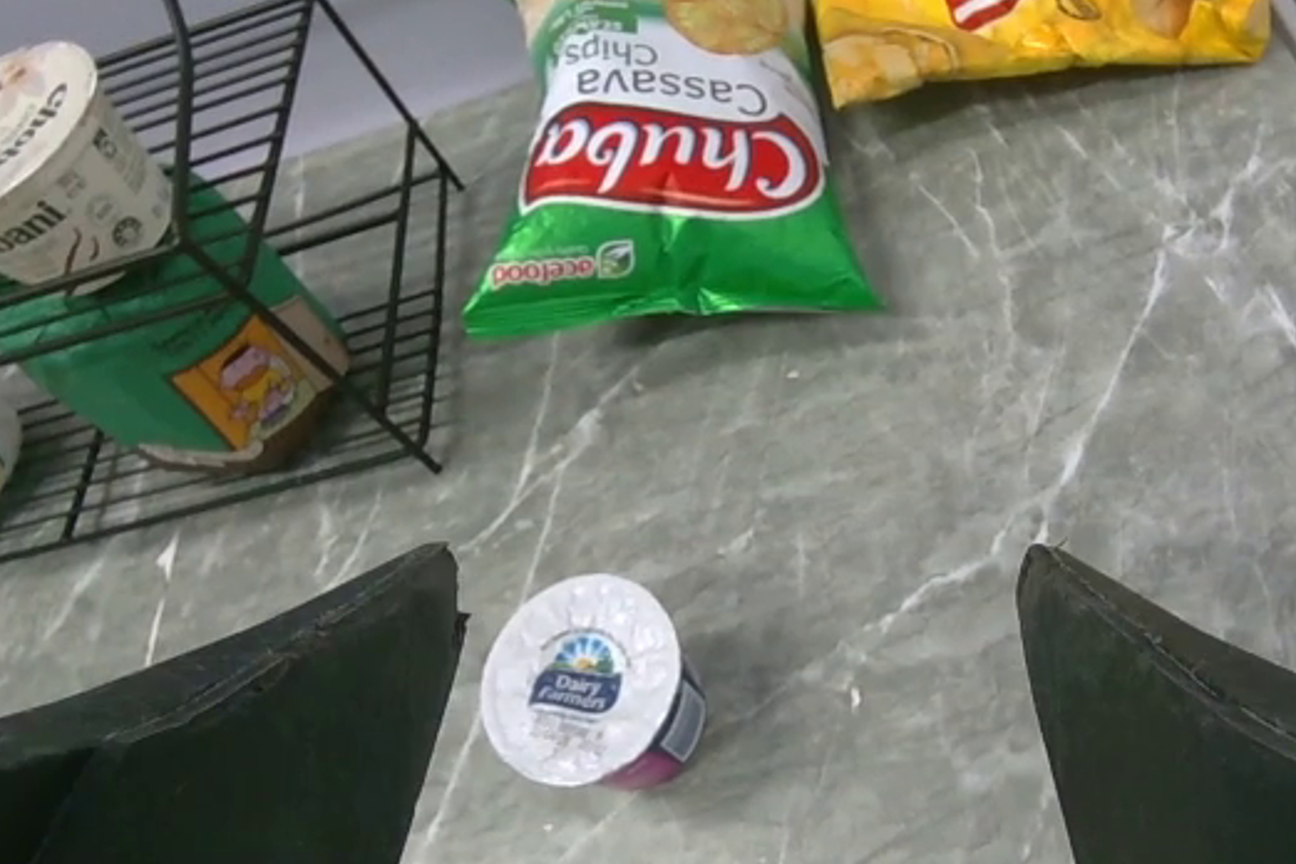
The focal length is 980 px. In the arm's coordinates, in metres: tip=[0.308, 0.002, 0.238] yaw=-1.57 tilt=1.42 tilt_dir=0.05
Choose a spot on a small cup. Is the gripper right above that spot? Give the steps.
Small cup: pixel (592, 686)
Where the gripper would land: (943, 831)
Offset right in the image ~ -0.107 m
Offset up in the image ~ 0.040 m
Image right, in the arm's axes = (cos(yaw), sin(yaw)) = (cos(-1.57), sin(-1.57)) = (0.001, -1.000)
Image up, in the arm's axes = (-sin(yaw), cos(yaw)) = (1.000, 0.001)
Move = offset right * image right + offset up * image up = -0.107 * (0.001, -1.000) + 0.040 * (1.000, 0.001) = (0.040, 0.107) m
New position = tip + move = (0.308, 0.002) + (0.040, 0.107) = (0.348, 0.109) m
Length of the move = sqrt(0.040**2 + 0.107**2) = 0.114 m
Lined up (within 0.02 m)? 0.114 >= 0.02, so no
